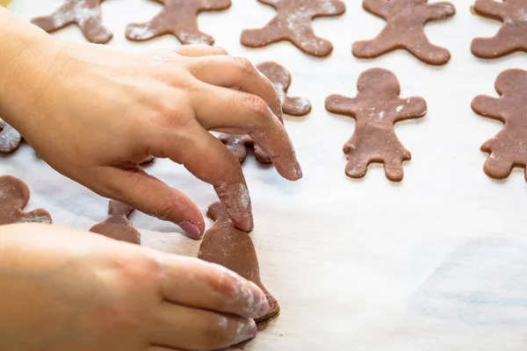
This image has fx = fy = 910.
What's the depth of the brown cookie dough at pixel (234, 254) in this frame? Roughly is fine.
53 cm
